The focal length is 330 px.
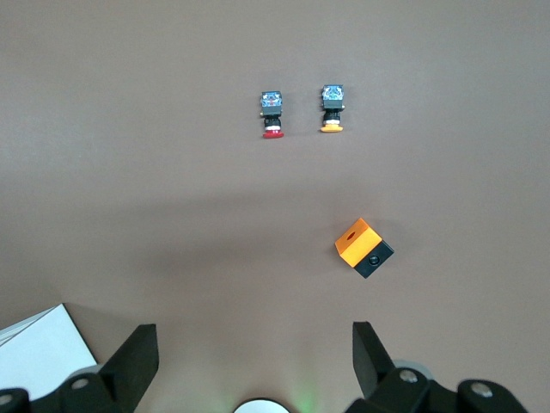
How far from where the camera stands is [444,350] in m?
0.691

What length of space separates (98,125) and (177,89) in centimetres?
16.9

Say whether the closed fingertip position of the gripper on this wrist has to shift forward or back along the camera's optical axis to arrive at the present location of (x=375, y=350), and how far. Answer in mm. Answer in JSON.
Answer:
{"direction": "back", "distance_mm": 41}

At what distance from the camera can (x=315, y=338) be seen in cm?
69.8

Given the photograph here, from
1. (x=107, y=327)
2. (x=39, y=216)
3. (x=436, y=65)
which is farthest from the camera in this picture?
(x=107, y=327)

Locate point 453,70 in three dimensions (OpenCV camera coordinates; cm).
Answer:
(30.9, -24.0, 57.8)

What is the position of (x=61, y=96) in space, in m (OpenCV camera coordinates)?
(-0.405, -0.208, 0.619)

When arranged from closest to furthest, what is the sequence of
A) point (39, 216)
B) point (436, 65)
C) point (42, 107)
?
1. point (436, 65)
2. point (42, 107)
3. point (39, 216)

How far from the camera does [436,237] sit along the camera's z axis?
0.641m

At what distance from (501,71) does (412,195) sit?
25.9 cm

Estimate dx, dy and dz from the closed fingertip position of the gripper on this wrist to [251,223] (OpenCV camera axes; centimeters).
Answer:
(-3.9, -3.0, 48.9)

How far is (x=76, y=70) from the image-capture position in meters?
0.607

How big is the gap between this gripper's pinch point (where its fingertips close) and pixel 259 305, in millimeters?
544

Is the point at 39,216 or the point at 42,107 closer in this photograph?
the point at 42,107

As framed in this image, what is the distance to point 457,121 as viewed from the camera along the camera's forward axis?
59.5 centimetres

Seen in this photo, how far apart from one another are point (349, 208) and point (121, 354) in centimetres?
55.2

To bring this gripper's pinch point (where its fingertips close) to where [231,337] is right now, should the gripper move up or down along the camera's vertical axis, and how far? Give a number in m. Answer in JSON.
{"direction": "down", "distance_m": 0.217}

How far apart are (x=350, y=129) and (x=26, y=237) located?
2.251 feet

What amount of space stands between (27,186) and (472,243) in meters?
0.883

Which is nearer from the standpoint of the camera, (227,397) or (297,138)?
(297,138)

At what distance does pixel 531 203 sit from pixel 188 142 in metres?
0.655

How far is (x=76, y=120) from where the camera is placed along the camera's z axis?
62.6cm

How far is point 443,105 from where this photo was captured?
1.937 ft

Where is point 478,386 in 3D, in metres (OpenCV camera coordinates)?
(0.059, 0.052, 0.097)

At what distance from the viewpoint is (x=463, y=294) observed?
0.663 meters

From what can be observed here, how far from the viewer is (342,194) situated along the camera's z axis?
0.632 metres
